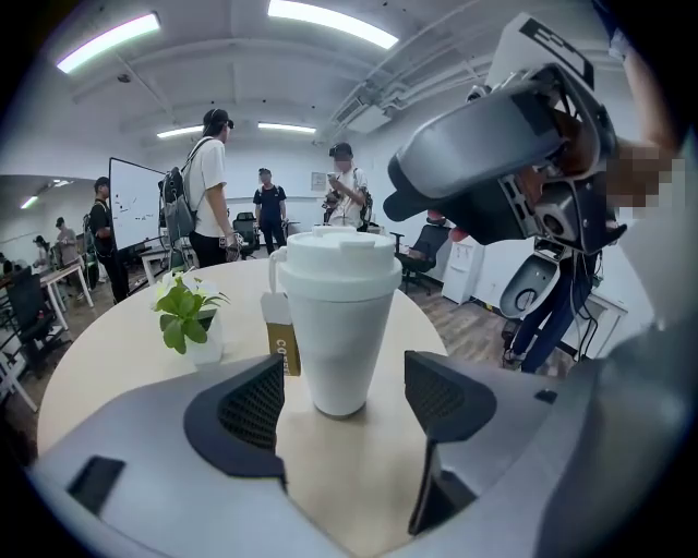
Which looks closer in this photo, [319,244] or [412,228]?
[319,244]

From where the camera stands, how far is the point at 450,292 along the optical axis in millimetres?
1962

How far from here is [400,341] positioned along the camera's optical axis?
271mm

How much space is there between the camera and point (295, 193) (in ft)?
13.691

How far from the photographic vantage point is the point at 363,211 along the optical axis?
5.306ft

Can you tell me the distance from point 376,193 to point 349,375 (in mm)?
3865

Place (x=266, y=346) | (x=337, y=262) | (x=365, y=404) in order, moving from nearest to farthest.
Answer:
(x=337, y=262), (x=365, y=404), (x=266, y=346)

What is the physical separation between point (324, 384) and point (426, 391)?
91 mm

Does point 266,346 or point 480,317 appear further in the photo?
point 480,317

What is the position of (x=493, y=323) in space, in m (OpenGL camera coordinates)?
(1.635, -0.527, -1.464)

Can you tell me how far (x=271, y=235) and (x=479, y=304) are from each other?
3.431m

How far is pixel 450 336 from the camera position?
52.97 inches

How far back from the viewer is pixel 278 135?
3399 mm

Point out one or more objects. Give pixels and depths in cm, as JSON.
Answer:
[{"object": "bottle", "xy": [339, 338], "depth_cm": 9.9}, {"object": "small gold-brown paper tag", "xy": [281, 347], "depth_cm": 13.8}]

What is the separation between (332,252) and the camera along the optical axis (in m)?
0.080

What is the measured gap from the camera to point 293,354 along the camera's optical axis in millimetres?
140

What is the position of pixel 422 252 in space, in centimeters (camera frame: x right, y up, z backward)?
(96.5, 31.6, -202.0)

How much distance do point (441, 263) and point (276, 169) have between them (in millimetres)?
4478
